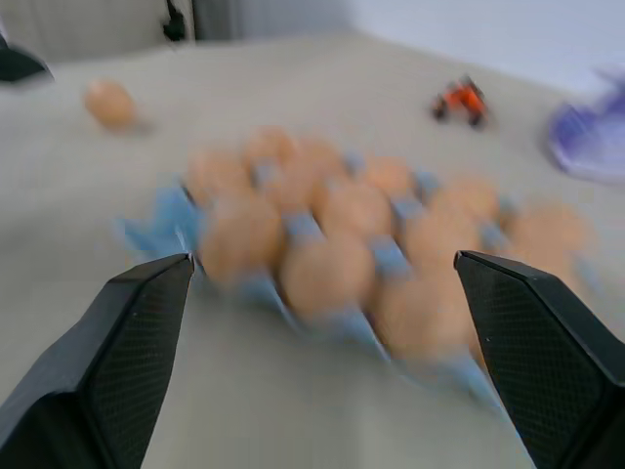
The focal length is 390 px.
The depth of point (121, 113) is 38.8 centimetres.
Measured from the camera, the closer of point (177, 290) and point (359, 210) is point (177, 290).
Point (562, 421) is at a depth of 6.3 centimetres.
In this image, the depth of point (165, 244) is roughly 22.7 centimetres.
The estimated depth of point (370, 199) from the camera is 22.2 centimetres.
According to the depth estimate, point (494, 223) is 23.9 centimetres from the camera.
